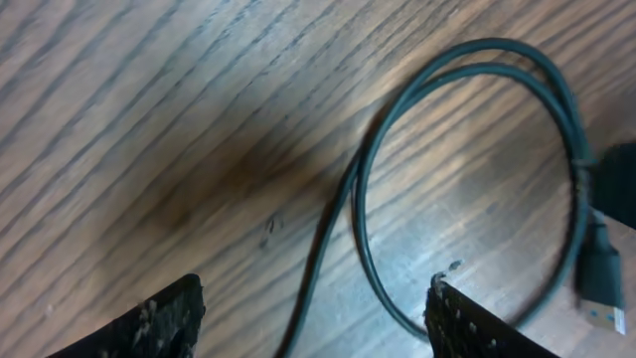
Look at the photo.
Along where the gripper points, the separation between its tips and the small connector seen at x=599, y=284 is 4 centimeters.
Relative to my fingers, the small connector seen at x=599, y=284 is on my right.
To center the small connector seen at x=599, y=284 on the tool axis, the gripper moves 13 centimeters right and 3 centimeters down.
